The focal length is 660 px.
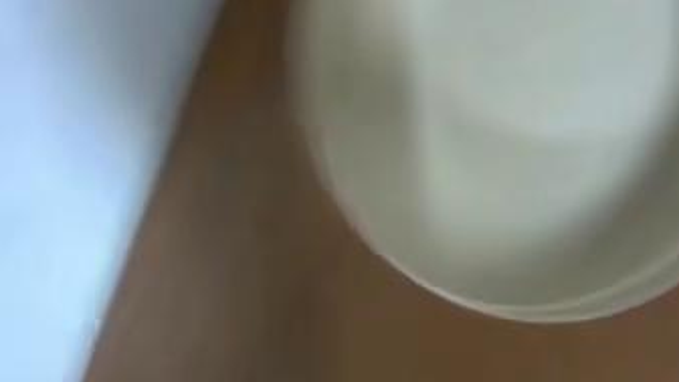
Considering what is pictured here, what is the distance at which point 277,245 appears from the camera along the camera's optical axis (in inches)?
16.24

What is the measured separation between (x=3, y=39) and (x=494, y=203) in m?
0.263

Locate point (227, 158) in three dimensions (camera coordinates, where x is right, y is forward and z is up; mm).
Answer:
(-69, 427, 20)

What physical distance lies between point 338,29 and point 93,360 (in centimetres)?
42.5

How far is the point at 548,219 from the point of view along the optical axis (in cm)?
28.7

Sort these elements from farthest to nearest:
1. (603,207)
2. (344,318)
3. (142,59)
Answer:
(142,59) → (344,318) → (603,207)

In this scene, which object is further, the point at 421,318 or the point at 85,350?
the point at 85,350

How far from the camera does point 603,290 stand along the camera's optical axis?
275mm

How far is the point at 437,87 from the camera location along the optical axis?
312 millimetres

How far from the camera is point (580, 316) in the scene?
285 mm

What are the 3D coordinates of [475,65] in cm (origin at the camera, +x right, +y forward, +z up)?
(6.3, 29.7, 5.7)

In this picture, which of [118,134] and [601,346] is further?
[118,134]

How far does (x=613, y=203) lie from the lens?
0.874 ft

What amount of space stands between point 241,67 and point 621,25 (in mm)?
226

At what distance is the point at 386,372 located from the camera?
37.0 centimetres

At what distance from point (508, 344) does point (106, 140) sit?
0.990 ft

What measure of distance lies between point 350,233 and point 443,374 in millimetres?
93

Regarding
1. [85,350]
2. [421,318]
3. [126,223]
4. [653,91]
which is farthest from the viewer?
[85,350]

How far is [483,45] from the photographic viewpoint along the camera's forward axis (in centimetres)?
29.3

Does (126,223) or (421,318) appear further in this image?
(126,223)

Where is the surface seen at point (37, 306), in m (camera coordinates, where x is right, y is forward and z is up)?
(-0.240, 0.548, -0.093)

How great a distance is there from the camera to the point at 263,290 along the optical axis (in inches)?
16.91
